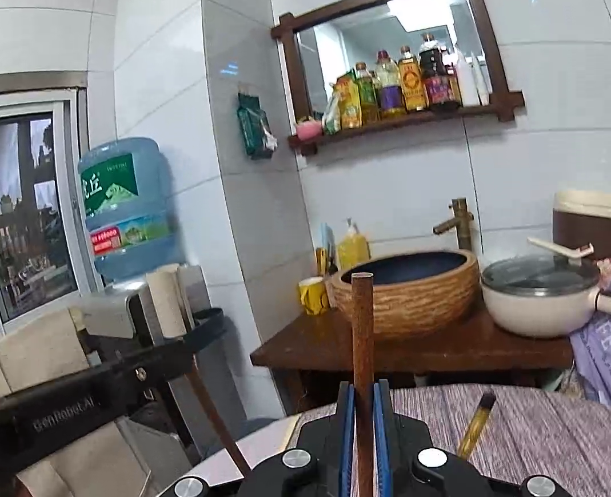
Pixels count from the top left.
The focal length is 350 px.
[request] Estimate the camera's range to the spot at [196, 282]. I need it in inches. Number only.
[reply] 39.4
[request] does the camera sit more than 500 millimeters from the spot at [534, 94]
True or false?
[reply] True.
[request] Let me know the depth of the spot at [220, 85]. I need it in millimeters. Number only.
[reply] 930
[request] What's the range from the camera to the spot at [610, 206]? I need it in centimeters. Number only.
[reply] 61.5
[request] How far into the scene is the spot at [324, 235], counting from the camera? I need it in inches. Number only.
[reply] 48.3
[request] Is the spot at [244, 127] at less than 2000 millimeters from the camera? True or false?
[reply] True.
